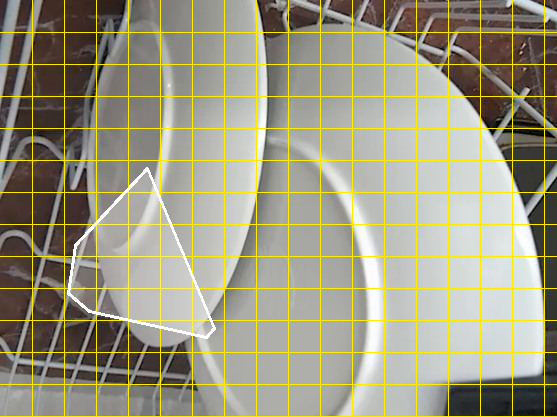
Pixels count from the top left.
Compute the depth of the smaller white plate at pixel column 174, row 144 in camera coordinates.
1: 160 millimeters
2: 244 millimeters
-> 2
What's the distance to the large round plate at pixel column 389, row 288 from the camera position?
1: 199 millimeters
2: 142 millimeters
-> 1
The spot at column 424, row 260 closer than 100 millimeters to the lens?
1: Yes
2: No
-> 2
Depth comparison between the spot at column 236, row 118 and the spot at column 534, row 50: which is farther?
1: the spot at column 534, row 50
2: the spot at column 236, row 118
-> 1
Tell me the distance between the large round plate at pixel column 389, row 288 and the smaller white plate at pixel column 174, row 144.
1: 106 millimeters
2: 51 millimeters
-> 1
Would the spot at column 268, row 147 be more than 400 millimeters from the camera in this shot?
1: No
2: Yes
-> 1
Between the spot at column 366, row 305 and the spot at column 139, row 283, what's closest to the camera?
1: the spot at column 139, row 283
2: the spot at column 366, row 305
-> 2
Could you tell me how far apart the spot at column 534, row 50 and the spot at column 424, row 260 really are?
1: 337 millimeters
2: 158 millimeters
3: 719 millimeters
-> 1
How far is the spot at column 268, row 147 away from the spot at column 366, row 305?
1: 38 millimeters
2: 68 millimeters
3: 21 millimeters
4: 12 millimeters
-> 2
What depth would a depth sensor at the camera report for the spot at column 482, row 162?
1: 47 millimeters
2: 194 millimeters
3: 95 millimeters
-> 2
